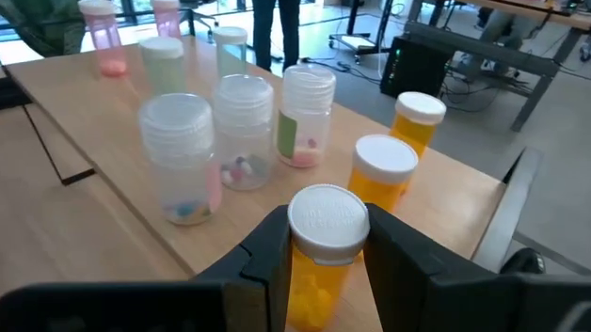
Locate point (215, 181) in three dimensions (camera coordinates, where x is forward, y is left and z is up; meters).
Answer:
(0.157, 0.041, -0.008)

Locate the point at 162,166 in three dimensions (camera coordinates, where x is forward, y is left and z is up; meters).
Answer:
(0.134, 0.058, 0.000)

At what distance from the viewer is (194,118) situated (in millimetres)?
133

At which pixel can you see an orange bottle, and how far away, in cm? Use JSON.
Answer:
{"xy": [328, 221], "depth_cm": 9.3}

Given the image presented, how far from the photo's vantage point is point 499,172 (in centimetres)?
191.4

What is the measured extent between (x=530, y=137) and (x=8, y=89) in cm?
291.1

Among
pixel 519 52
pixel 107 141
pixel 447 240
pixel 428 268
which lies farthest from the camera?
pixel 519 52

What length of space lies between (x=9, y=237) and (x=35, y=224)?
0.022 meters

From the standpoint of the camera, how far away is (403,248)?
0.233ft

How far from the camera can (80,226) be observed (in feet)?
1.075

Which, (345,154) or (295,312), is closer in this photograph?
(295,312)

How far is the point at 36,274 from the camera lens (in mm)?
282

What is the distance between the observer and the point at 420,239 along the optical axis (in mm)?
77

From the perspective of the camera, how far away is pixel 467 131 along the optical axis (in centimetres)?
229.0

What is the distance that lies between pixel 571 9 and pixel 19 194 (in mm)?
2914

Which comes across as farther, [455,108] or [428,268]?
[455,108]

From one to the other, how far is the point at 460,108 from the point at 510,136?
46.1cm

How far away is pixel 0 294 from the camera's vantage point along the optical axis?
0.264 meters
